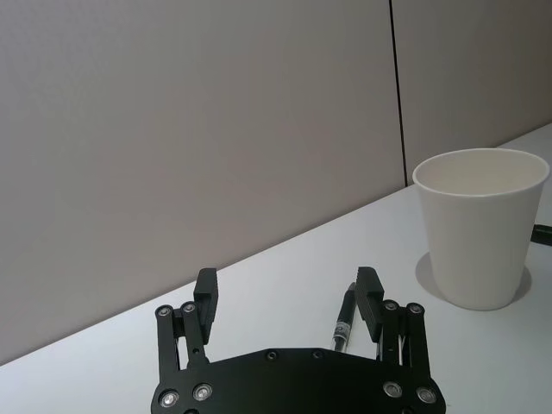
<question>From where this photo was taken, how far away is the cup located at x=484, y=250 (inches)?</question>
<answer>9.2 inches</answer>
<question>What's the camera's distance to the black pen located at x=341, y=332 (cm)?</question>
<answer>27.8 centimetres</answer>
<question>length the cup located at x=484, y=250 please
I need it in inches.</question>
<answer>5.0 inches</answer>
